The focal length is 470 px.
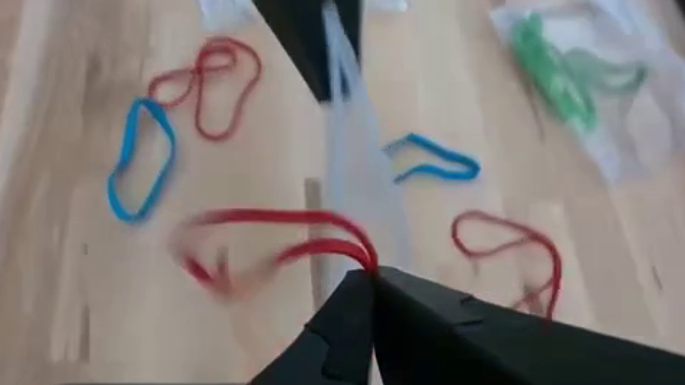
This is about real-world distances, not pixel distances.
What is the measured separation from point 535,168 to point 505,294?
0.097 meters

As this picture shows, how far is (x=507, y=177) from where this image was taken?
32.4 cm

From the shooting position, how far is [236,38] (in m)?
0.323

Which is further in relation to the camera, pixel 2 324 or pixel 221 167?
pixel 221 167

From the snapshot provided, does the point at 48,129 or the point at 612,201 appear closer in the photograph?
the point at 48,129

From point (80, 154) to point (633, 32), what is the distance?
445mm

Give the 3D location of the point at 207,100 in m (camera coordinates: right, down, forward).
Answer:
(-0.087, -0.059, 0.299)

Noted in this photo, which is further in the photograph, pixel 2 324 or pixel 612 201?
pixel 612 201

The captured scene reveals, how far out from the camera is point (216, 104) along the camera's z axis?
0.298 m

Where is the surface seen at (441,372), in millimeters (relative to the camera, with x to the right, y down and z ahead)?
(13, 24, 62)

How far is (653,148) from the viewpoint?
14.36 inches

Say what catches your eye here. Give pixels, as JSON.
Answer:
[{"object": "red rubber band", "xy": [279, 238]}]

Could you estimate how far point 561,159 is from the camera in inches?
13.39

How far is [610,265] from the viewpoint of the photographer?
1.026 feet

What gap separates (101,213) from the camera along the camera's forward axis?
25.4cm

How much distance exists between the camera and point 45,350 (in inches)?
8.69

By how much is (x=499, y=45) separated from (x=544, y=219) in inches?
5.72

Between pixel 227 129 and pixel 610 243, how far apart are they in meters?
0.264
